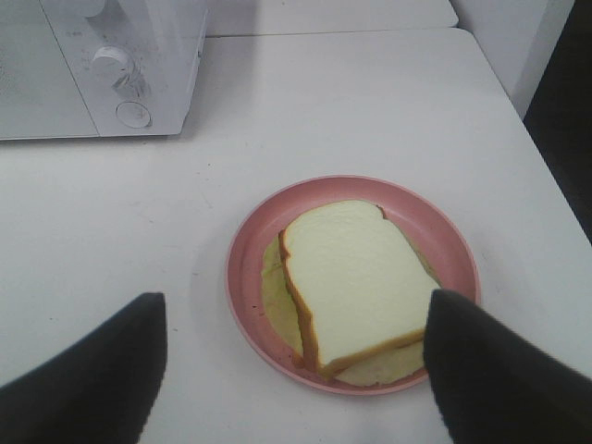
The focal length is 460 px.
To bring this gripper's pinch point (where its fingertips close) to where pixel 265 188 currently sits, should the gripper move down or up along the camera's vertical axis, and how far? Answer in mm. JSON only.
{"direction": "up", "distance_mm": 48}

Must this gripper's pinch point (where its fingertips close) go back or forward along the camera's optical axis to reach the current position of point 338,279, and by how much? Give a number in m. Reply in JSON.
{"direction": "forward", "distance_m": 0.234}

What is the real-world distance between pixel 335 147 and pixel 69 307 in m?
0.313

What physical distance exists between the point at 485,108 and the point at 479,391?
0.539 metres

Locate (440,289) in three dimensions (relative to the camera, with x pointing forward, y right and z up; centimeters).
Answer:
(35.3, 11.1, -6.5)

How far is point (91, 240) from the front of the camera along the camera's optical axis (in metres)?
0.449

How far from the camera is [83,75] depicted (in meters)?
0.466

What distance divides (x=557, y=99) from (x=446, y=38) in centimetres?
117.0

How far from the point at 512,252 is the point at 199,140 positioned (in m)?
0.354

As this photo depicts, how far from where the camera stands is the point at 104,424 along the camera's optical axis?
3.28 inches

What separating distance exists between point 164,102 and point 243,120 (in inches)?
4.16

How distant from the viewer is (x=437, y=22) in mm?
709

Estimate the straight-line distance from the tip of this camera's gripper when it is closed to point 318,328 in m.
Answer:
0.217

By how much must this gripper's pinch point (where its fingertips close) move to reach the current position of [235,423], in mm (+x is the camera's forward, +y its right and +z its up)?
(213, -43, -126)

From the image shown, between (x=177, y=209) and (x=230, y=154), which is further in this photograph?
(x=230, y=154)

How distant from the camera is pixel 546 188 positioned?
0.480 metres

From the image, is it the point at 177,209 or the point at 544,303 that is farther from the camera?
the point at 177,209

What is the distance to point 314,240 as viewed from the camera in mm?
380

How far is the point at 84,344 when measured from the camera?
0.089m

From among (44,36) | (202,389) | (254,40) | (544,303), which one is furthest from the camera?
(254,40)

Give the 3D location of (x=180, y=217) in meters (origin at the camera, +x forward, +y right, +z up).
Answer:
(0.464, -0.115, -0.014)

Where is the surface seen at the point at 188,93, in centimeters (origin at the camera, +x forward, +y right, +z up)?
(55.2, -12.8, 13.1)

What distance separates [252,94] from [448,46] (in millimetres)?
294

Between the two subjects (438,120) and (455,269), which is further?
(438,120)

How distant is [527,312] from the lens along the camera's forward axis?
1.271ft

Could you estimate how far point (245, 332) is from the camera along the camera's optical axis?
1.146 ft

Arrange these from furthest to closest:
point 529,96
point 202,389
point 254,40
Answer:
point 254,40, point 529,96, point 202,389
